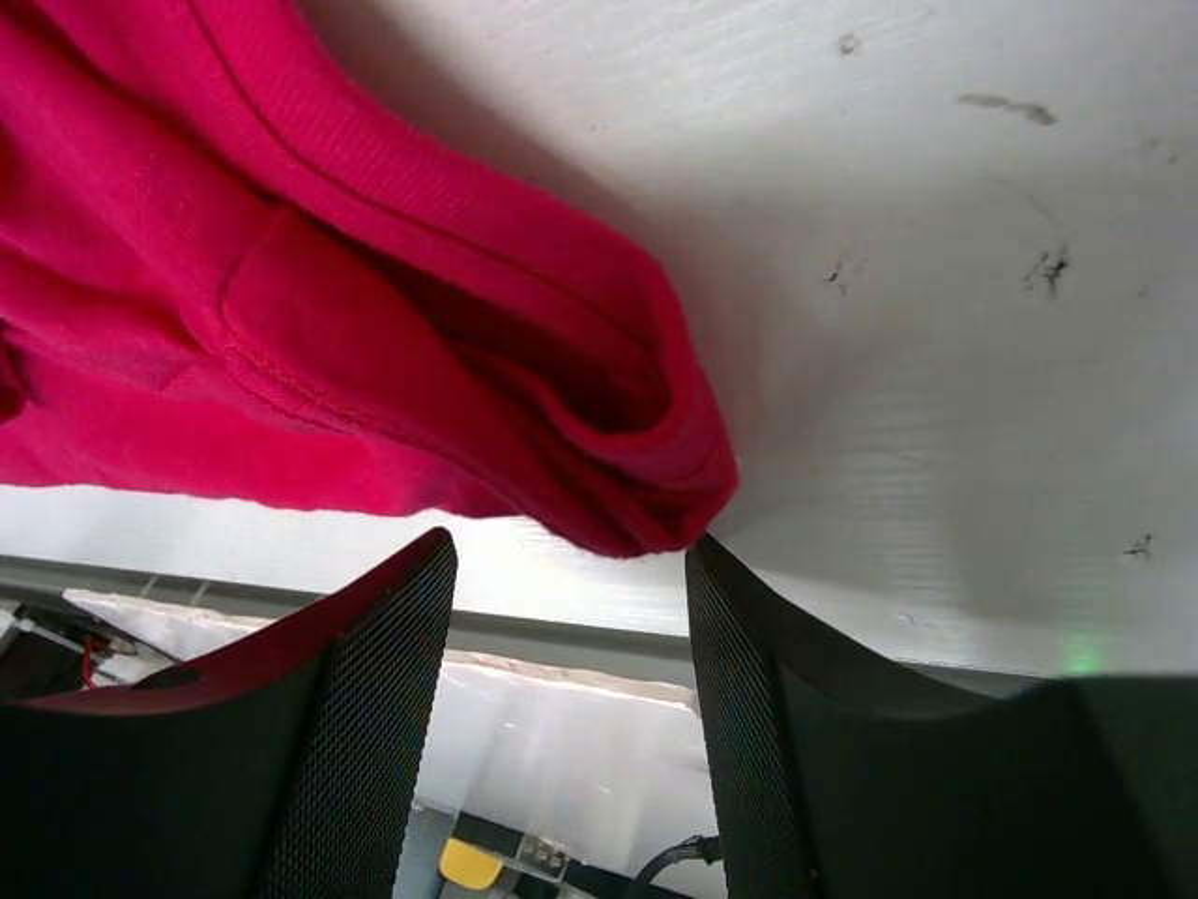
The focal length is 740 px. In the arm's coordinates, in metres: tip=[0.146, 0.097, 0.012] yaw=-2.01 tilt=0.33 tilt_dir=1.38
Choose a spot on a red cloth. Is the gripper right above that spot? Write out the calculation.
Red cloth: pixel (272, 300)
Going straight down, the gripper lands at: (579, 515)
Error right in the picture ≈ -0.031 m
Error up in the picture ≈ 0.070 m
Picture right, in the arm's axes = (cos(yaw), sin(yaw)) = (cos(-2.01), sin(-2.01)) = (-0.425, -0.905)
Picture up, in the arm's axes = (-sin(yaw), cos(yaw)) = (0.905, -0.425)
Move = error right × picture right + error up × picture up = -0.031 × (-0.425, -0.905) + 0.070 × (0.905, -0.425) = (0.077, -0.002) m
Goal = tip + move = (0.146, 0.097) + (0.077, -0.002) = (0.223, 0.095) m
Length of the move = √(0.077² + (-0.002)²) = 0.077 m
Lined up (within 0.02 m)? 0.077 ≥ 0.02, so no
